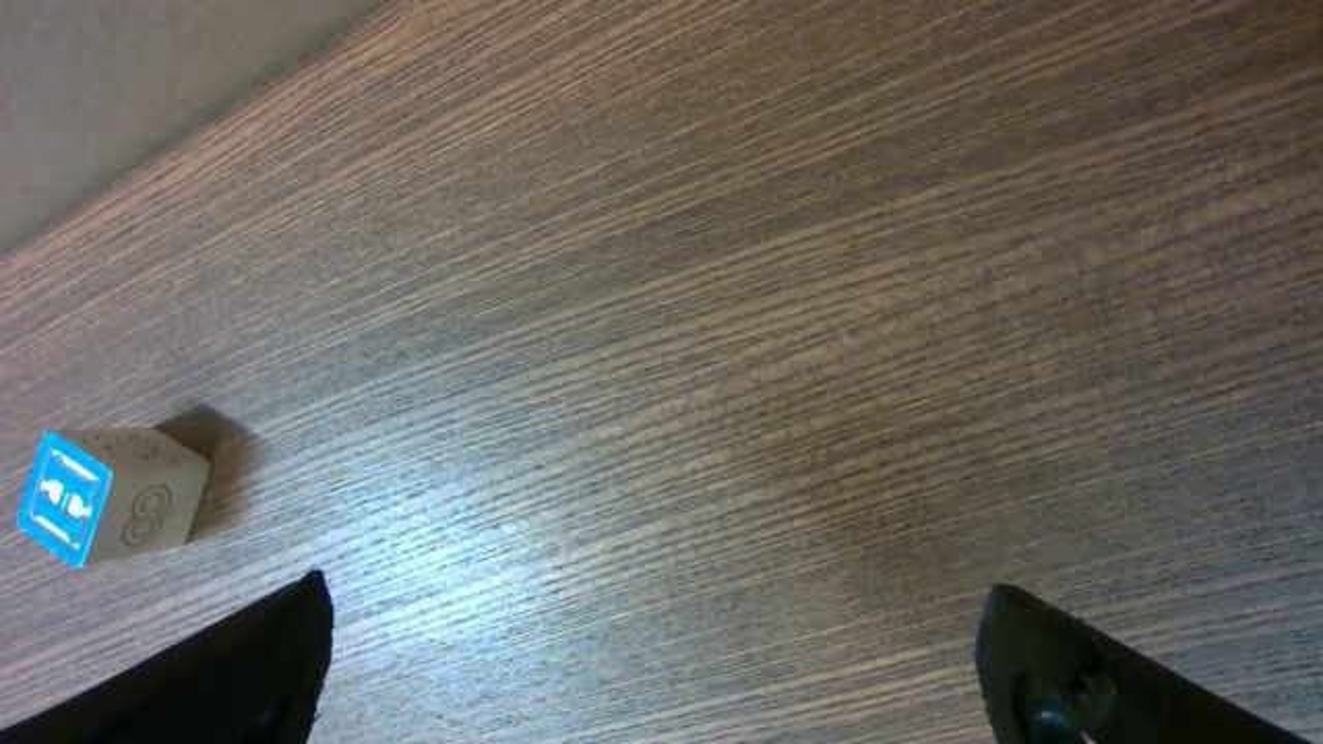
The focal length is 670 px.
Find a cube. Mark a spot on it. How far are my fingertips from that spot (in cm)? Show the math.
Where the fingertips would meet: pixel (654, 615), depth: about 9.5 cm
Cube: pixel (116, 482), depth: about 17.7 cm
Ahead = object depth - fingertip depth = 17.7 - 9.5 = 8.2 cm
Right of the fingertips: about -14.4 cm
Down from the fingertips: about -0.5 cm
Total distance = sqrt(ahead^2 + right^2 + down^2) = sqrt(8.2^2 + (-14.4)^2 + (-0.5)^2) = 16.6 cm
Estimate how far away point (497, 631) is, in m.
0.18
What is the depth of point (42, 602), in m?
0.22
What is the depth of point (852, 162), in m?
0.16
